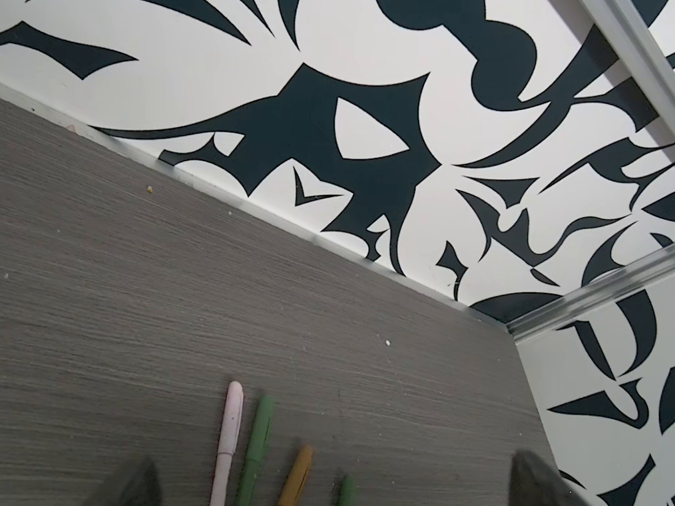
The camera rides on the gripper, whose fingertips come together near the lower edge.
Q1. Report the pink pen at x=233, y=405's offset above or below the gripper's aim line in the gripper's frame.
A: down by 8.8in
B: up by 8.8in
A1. A

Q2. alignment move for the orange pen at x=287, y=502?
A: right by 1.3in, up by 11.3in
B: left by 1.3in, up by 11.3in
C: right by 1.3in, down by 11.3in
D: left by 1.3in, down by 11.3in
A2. D

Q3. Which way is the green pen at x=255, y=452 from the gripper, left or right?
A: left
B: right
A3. A

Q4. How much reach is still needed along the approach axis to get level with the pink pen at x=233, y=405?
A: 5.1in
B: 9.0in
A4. B

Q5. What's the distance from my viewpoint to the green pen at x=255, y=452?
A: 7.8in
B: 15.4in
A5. B

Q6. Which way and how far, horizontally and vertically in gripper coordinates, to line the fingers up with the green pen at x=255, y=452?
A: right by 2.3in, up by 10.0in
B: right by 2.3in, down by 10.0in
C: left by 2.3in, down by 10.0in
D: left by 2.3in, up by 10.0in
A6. C

